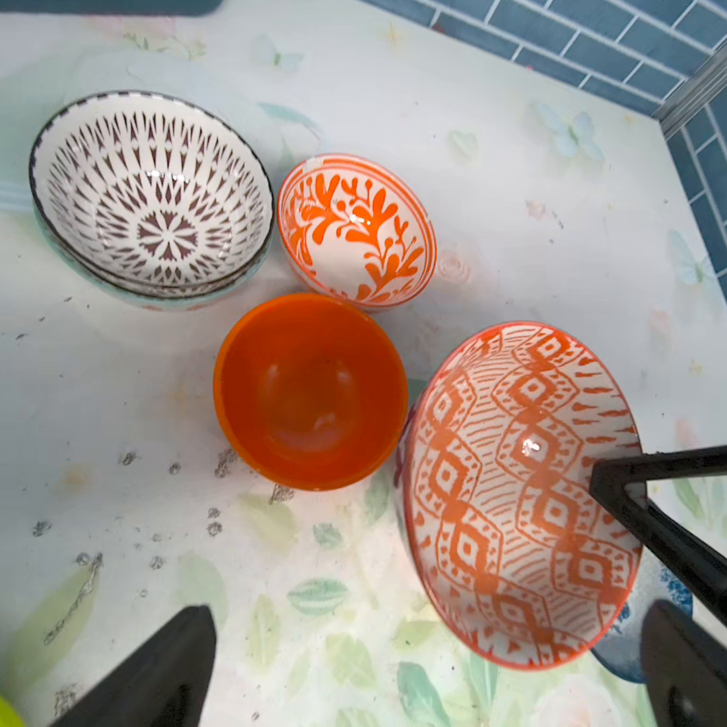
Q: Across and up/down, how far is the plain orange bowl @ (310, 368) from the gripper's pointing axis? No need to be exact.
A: Move 8 centimetres left and 5 centimetres down.
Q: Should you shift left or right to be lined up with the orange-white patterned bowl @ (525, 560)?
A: That's right.
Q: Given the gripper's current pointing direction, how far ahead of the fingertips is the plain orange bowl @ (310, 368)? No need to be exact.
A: That'd be 20 centimetres.
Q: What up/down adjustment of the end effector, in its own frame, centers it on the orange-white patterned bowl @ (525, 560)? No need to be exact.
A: Move the gripper 7 centimetres down.
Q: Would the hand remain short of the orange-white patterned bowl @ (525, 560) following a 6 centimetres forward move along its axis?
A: yes
